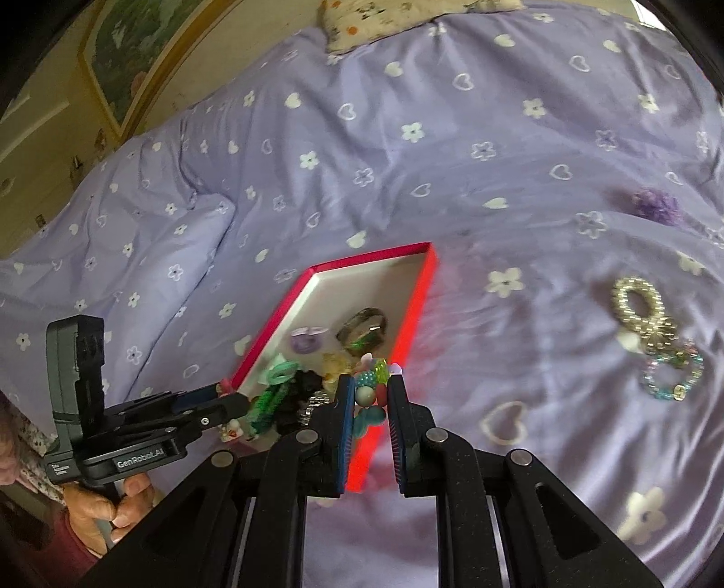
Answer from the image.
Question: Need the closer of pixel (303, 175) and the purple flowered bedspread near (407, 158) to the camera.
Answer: purple flowered bedspread near (407, 158)

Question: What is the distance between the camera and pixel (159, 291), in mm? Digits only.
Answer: 585

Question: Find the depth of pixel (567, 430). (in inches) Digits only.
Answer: 5.4

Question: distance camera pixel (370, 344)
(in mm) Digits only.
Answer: 278

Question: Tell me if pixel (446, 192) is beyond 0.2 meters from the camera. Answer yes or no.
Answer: yes

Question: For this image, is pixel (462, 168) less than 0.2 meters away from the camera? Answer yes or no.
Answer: no

